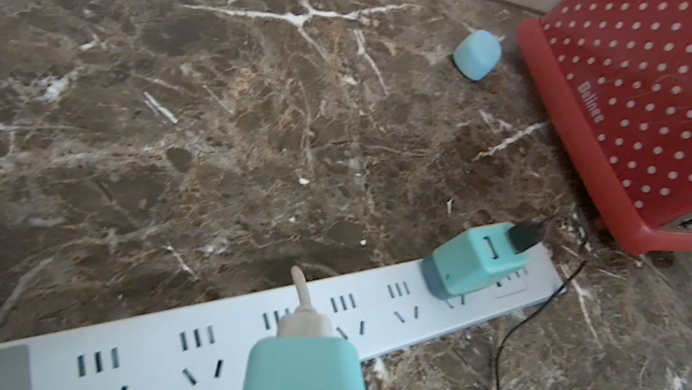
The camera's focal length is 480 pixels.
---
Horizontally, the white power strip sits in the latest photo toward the left.
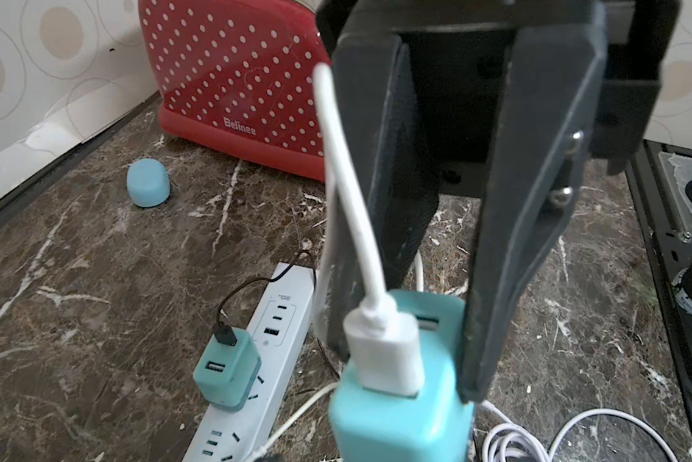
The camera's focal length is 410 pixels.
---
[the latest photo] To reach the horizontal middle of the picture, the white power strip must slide right.
